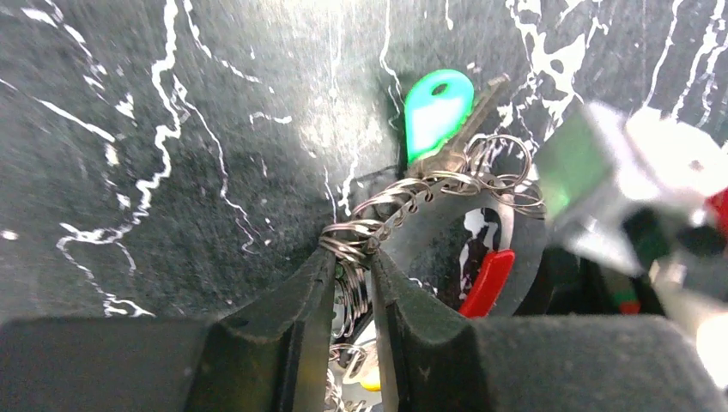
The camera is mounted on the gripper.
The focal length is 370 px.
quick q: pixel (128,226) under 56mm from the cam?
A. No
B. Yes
A
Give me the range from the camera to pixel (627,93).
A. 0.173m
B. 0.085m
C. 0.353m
A
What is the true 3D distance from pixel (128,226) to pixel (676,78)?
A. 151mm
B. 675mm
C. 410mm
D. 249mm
D
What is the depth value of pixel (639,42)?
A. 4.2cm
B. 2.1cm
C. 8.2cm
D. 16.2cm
D
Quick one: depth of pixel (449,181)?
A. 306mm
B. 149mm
B
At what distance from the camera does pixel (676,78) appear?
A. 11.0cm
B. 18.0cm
B
